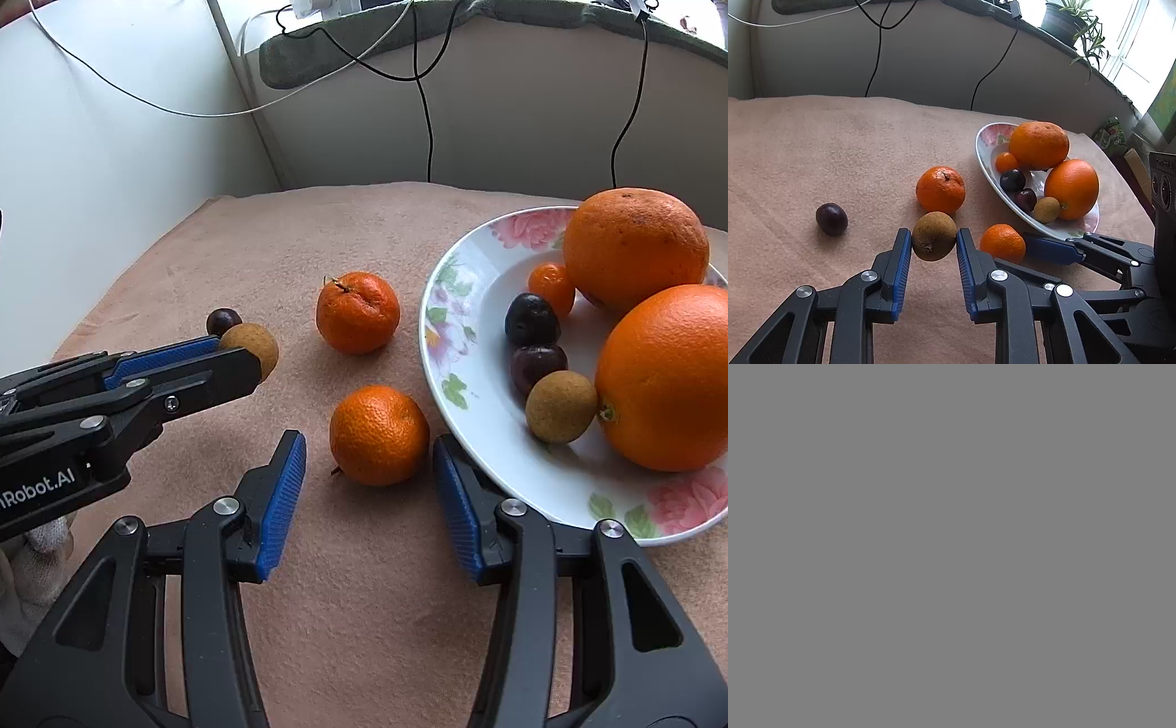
**Tell me the distance from the viewpoint to the small brown fruit at pixel (933,240).**
116 millimeters

**How far apart are the surface at (1064,50) and the surface at (982,189) in real space, point to point?**
515 millimeters

**At what distance from the camera does the surface at (1064,50) appear?**
456 millimeters

**Which is nearer to the camera, would you say: the dark plum at pixel (831,219) or the pink cloth at pixel (796,163)?**
the dark plum

**Am I right that the surface at (982,189) is closer to the camera than the surface at (878,274), or not?**
no

**Tell me whether the surface at (849,8) is closer to the camera than the surface at (850,240).**
no

**For this image, determine the depth of the surface at (758,237).**
106 millimeters

**What's the distance from my viewpoint to the surface at (916,29)?**
326 millimeters

